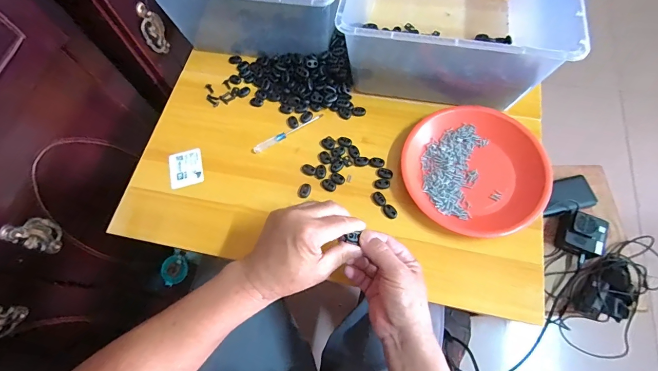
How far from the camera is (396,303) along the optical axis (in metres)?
0.343

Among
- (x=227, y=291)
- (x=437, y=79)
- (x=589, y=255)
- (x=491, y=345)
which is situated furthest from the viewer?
(x=491, y=345)

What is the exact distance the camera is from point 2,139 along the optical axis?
15.39 inches

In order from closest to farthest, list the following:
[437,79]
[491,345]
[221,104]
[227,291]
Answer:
[227,291] → [437,79] → [221,104] → [491,345]

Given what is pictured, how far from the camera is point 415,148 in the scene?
0.495m

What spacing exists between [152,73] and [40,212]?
0.266 metres

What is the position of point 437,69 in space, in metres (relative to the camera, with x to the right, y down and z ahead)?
(0.154, -0.166, 0.484)

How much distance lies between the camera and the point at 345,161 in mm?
508

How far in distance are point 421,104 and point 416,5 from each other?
22.3 cm

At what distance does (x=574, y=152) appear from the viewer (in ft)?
3.772

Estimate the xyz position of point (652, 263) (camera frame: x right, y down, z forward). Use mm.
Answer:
(859, 207, 903)

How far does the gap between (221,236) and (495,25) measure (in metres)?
0.572

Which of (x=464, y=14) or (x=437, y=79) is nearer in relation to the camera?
(x=437, y=79)

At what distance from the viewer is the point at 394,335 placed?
347 mm

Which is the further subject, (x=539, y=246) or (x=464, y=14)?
(x=464, y=14)

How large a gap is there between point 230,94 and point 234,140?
3.45 inches

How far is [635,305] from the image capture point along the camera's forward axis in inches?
25.28

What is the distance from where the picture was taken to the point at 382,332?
35.8 cm

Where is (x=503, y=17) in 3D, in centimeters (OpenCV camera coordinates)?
(31.0, -29.8, 60.2)

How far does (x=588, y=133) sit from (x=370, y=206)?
1057mm

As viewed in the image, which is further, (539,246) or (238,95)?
(238,95)

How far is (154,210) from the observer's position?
1.606 feet

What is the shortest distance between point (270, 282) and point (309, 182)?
18.9cm
